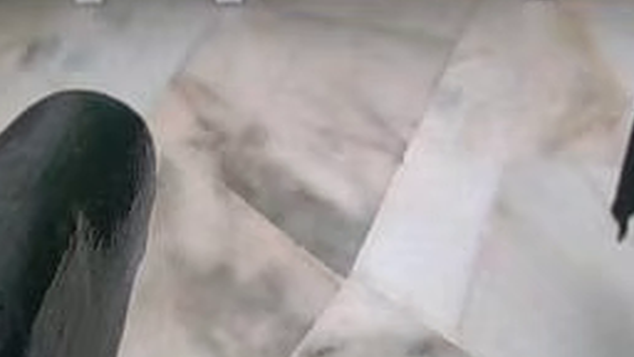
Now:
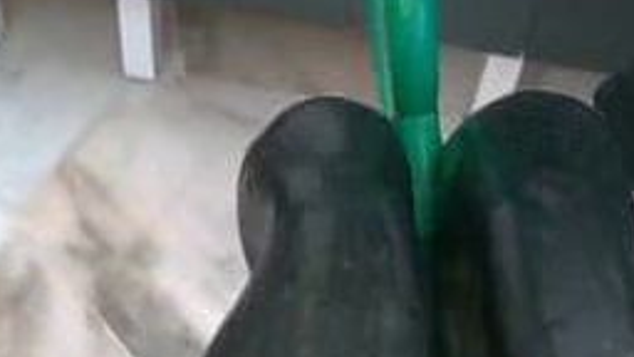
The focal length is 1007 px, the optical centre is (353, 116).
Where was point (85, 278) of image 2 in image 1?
[209, 161]
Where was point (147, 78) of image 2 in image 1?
[236, 0]
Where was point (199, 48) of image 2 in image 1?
out of view
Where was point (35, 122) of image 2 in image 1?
[147, 50]
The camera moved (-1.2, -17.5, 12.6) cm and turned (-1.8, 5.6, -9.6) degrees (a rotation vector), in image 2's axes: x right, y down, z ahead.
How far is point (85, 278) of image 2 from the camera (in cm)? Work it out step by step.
Same point in image 1: (209, 161)
Lens distortion: small
Without the rotation = (209, 161) rotated by (1.8, -5.6, 9.6) degrees = (104, 97)
Shift in y = 97 - 278 = -181 px
Pixels from centre = 97 - 116 = -19 px
Depth = (focal length * move down - pixels from centre * move ahead) / shift = (1007 * (-17.5) - (-19) * 12.6) / (-181) = (-17622.5 - (-239.4)) / (-181) = -17383.1 / (-181) = 96.0 cm
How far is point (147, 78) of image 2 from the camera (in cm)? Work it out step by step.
Same point in image 1: (236, 0)
Lens distortion: small
Without the rotation = (236, 0) rotated by (1.8, -5.6, 9.6) degrees = (159, -61)
Shift in y = -61 - 78 = -139 px
Pixels from centre = -61 - 116 = -177 px
Depth = (focal length * move down - pixels from centre * move ahead) / shift = (1007 * (-17.5) - (-177) * 12.6) / (-139) = (-17622.5 - (-2230.2)) / (-139) = -15392.3 / (-139) = 110.7 cm
